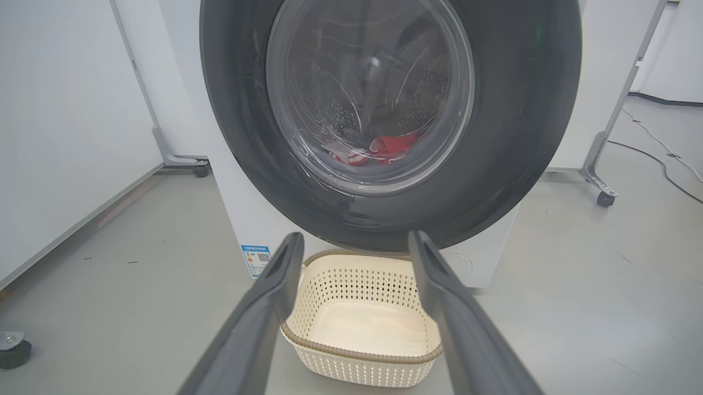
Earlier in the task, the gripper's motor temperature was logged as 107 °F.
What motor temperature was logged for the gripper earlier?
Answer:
107 °F
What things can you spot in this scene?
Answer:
There's a front-loading washing machine with something red inside, a cream basket, white panels on wheeled stands, some cables on the floor and two gripper fingers.
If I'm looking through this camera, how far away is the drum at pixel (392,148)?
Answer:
49.4 cm.
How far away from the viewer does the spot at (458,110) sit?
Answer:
40.0 cm from the camera.
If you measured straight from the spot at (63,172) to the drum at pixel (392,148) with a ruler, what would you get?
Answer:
About 97.1 cm.
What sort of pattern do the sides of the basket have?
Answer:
The basket's sides are covered in rows of small holes.
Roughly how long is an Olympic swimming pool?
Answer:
50 metres
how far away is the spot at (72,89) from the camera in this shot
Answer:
Around 76.1 cm.
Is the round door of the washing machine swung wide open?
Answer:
No, the round door is closed.
